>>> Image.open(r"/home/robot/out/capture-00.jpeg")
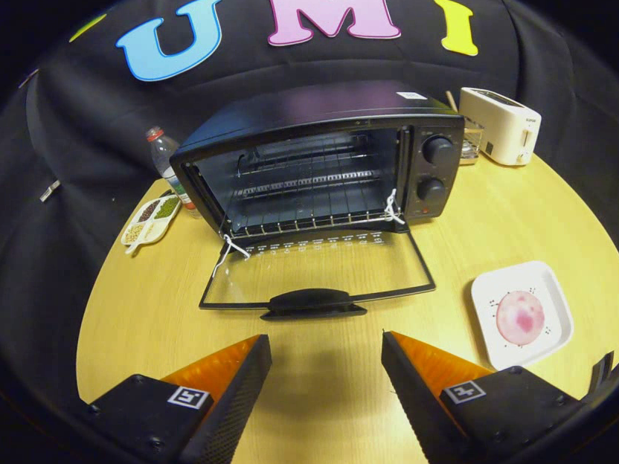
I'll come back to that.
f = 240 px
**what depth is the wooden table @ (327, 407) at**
20.0cm

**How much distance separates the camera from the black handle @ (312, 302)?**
25.1cm

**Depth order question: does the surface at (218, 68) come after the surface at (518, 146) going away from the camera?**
yes

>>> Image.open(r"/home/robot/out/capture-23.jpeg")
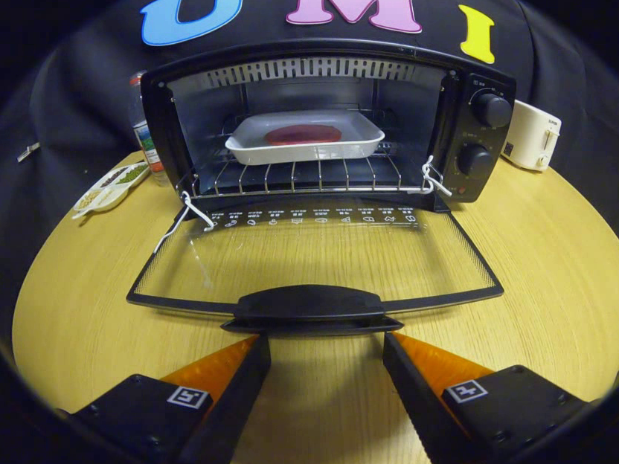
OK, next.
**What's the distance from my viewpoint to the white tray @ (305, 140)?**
22.7cm

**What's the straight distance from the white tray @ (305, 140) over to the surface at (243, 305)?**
18.3cm

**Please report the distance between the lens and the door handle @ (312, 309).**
13.2cm

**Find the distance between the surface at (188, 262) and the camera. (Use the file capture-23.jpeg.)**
21.7cm

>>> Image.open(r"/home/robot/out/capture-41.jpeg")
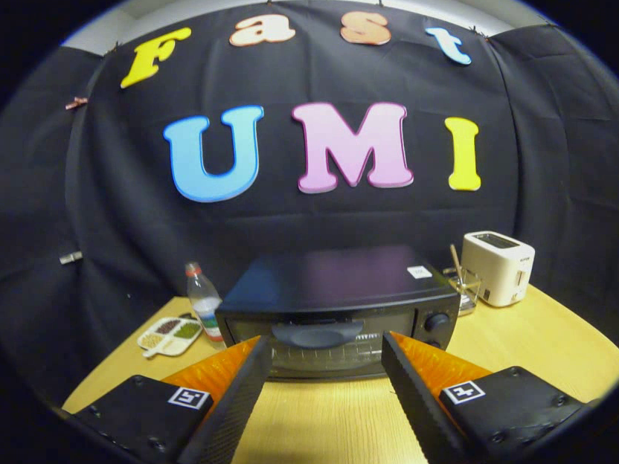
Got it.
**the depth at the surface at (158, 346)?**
41.5cm

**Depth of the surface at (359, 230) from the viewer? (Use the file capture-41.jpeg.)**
73.1cm

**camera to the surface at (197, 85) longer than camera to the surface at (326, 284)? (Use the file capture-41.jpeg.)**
yes

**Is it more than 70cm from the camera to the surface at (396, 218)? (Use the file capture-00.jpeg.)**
no

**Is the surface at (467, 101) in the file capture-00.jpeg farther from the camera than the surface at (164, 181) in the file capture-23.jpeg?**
yes

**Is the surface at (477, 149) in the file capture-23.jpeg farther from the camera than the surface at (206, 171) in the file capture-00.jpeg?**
no

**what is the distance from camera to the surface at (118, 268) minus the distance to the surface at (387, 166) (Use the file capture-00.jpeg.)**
11.6cm

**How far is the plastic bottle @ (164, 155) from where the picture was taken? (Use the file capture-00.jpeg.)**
33.8cm

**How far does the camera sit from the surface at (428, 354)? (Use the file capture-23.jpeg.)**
10.0cm

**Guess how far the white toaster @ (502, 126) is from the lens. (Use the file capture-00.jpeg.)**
32.8cm

